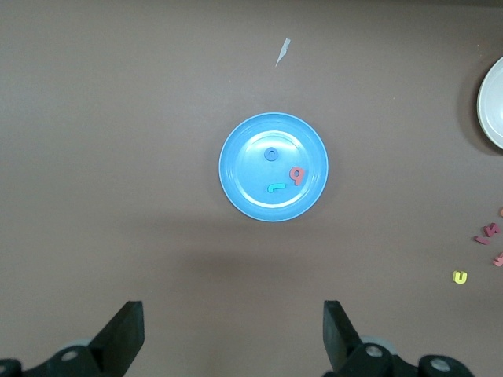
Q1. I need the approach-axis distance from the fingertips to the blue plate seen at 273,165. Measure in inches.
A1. About 16.3 in.

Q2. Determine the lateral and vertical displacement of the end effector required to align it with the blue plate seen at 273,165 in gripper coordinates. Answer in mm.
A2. The gripper should go 45 mm right and 76 mm up.

